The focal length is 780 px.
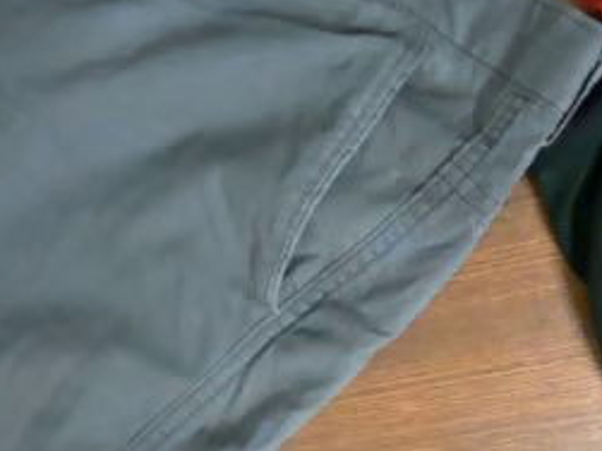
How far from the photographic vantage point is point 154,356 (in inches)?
14.71

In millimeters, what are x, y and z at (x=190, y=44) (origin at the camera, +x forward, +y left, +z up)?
(366, 47, 81)

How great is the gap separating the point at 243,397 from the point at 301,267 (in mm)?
64

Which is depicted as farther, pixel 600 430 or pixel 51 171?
pixel 51 171

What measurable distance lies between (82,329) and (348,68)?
0.571 ft

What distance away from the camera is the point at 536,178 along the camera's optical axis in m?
0.326

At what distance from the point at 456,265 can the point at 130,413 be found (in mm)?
163

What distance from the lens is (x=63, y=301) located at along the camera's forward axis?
385 mm

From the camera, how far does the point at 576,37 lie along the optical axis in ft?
1.000

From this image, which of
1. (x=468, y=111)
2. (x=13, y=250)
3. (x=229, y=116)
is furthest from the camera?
(x=13, y=250)

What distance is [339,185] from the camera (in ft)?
1.141

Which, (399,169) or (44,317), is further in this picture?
(44,317)

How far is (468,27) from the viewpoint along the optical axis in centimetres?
33.7

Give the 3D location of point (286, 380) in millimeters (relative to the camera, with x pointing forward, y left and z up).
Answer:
(347, 5, -69)

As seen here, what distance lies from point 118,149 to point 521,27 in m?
0.189

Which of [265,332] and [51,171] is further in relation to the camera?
[51,171]

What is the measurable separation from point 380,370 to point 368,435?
0.032 metres

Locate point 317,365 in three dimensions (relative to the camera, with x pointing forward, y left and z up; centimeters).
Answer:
(34.3, -0.8, -6.2)

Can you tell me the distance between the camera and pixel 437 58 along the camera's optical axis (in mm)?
341

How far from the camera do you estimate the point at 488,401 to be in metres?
0.347

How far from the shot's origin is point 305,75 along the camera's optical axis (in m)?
0.355

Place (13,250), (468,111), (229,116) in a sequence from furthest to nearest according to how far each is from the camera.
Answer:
(13,250) → (229,116) → (468,111)

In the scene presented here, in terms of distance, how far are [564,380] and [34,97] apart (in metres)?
0.275
